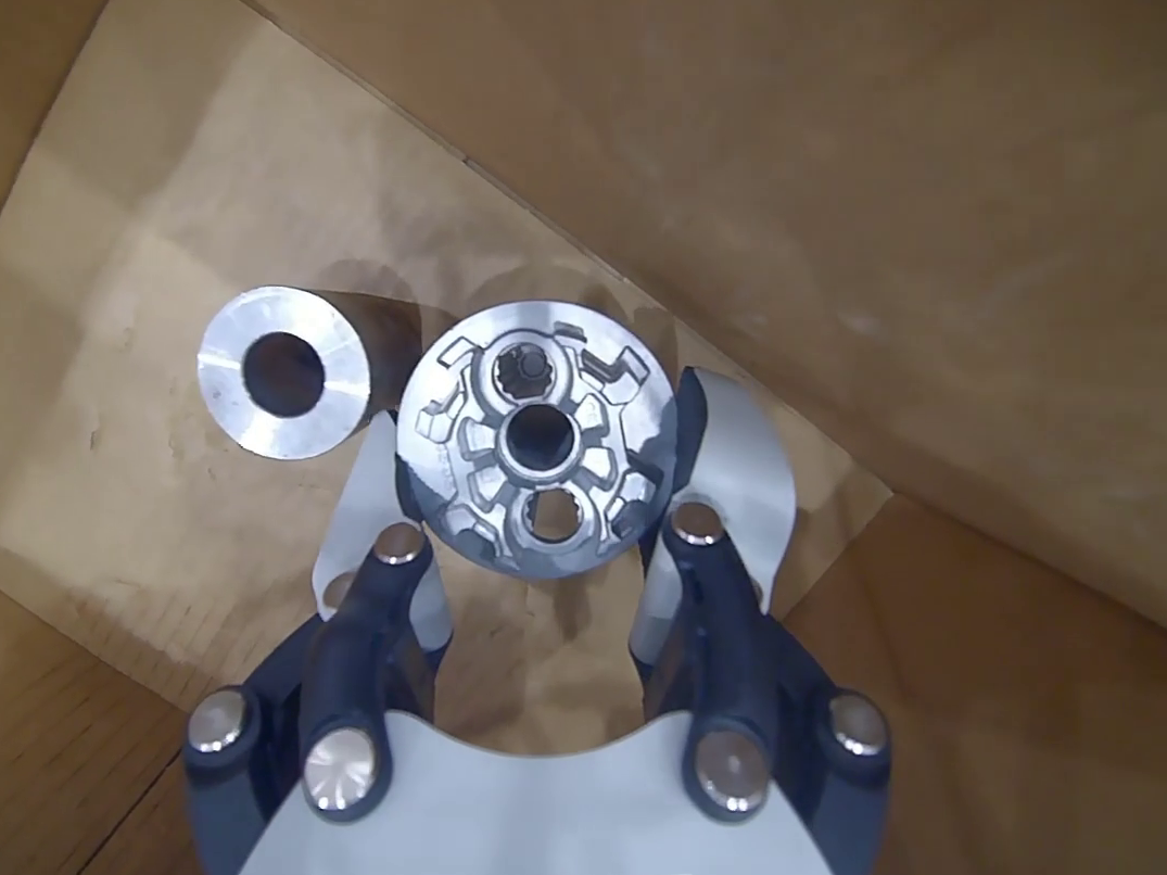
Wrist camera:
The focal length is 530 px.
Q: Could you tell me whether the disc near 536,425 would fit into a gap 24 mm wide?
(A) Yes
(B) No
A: B
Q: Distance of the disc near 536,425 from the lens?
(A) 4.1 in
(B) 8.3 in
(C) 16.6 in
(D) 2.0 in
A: A
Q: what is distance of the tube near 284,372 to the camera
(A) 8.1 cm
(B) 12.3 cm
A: B
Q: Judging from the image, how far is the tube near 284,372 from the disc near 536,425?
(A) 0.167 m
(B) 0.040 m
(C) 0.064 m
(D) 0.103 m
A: C
